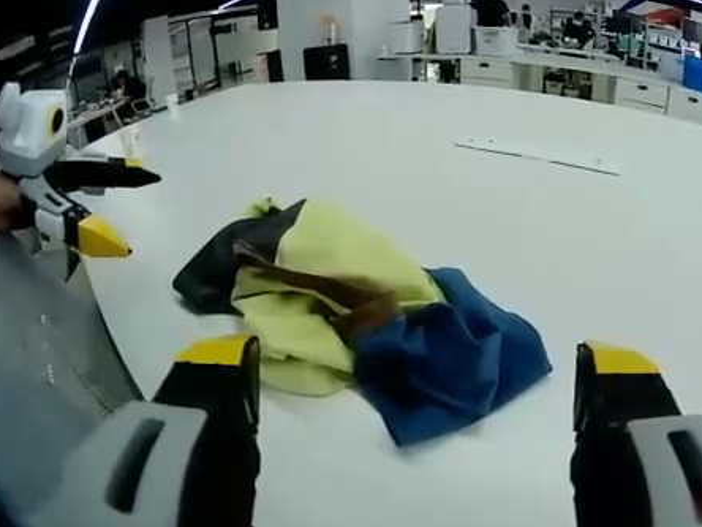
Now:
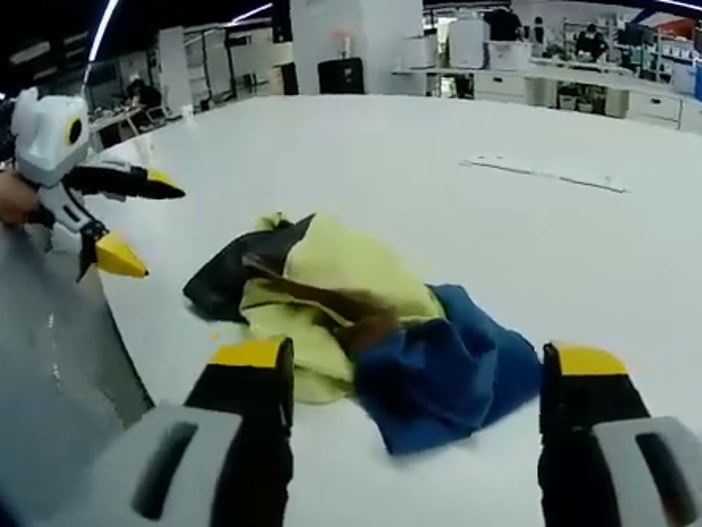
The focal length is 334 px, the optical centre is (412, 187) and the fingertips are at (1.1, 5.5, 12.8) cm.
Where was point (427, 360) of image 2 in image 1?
[427, 345]
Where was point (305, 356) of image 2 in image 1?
[301, 347]
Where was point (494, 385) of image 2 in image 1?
[498, 369]
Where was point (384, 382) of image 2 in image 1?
[386, 370]
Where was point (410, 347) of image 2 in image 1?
[410, 333]
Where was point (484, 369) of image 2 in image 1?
[489, 353]
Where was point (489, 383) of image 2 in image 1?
[494, 367]
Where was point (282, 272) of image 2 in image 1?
[274, 261]
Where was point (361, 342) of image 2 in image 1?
[359, 330]
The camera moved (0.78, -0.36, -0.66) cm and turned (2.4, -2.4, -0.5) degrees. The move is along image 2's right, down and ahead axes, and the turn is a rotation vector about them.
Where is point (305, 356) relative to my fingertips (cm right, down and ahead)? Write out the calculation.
Match in image 1: (301, 347)
Lens distortion: too large to triangulate
Depth by eye ≈ 19.3 cm
Right of the camera ≈ -7.1 cm
Down from the camera ≈ 11.2 cm
From the fingertips = (right, down, depth) - fingertips = (-7.1, 11.2, 19.3) - (1.1, 5.5, 12.8) = (-8.2, 5.7, 6.5) cm
Between the fingers? no
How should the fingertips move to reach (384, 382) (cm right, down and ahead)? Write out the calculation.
Match in image 1: (386, 370)
Lens distortion: large, but it mostly cancels out here
With the camera's turn undone = (386, 370) rotated by (-2.4, 2.4, 0.5) degrees = (398, 388)
Disparity in x = 398 - 384 = 14 px
Pixels from centre = 398 - 412 = -14 px
Depth = (focal length * move right - pixels from centre * move ahead) / disparity = (334 * 0.78 - (-14) * (-0.66)) / 14 = (260.52 - 9.24) / 14 = 251.28 / 14 = 17.9 cm
Right of the camera ≈ -1.7 cm
Down from the camera ≈ 11.9 cm
From the fingertips = (right, down, depth) - fingertips = (-1.7, 11.9, 17.9) - (1.1, 5.5, 12.8) = (-2.8, 6.4, 5.1) cm
Between the fingers? no
